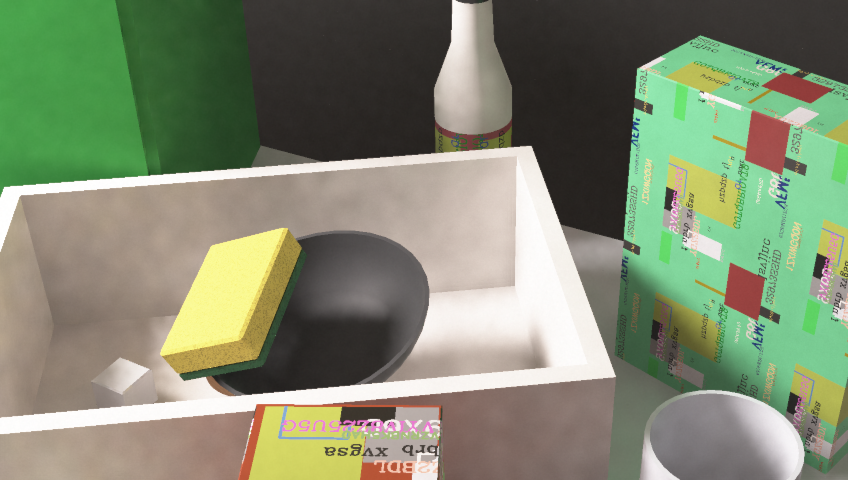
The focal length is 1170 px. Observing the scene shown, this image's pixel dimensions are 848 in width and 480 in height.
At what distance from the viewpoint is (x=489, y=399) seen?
2.112 feet

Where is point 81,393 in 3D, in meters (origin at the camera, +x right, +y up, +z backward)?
(-0.241, -0.108, -0.823)

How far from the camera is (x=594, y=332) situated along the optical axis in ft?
2.221

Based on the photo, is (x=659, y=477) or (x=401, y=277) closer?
(x=659, y=477)

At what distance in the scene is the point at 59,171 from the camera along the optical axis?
84.9cm

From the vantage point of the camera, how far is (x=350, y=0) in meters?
1.297

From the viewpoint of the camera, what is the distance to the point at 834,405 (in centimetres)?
71.2

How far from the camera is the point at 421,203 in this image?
861 millimetres

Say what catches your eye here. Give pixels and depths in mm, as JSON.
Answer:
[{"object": "cube", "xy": [124, 385], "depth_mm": 785}]

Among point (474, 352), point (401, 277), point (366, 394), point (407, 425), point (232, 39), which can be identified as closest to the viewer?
point (407, 425)

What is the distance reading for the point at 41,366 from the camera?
842mm

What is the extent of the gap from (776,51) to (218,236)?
0.557m

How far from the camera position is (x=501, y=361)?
83.8cm

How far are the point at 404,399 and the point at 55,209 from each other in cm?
33.6

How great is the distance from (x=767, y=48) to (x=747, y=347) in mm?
438

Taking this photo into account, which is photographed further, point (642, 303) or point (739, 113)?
point (642, 303)

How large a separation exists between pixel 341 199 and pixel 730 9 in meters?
0.456

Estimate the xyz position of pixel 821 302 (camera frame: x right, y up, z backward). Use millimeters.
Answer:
(234, -37, -686)
